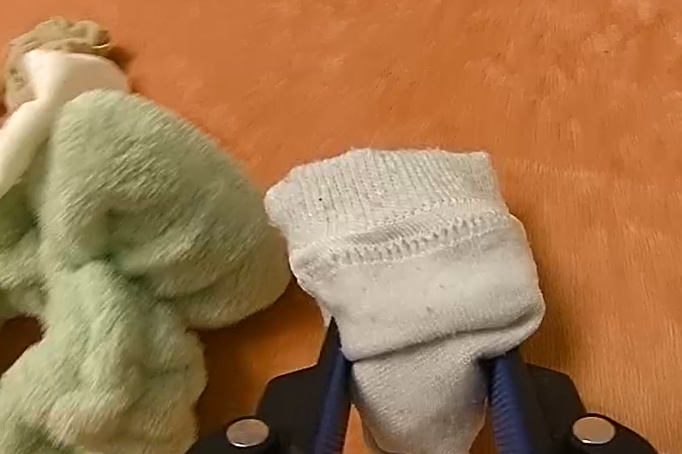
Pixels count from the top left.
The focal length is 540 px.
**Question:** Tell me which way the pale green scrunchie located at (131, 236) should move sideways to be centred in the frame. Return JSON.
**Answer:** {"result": "right"}

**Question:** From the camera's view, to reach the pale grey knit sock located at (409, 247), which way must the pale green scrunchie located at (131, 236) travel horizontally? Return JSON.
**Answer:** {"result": "right"}

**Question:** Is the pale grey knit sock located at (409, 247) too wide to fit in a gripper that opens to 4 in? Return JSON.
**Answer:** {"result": false}

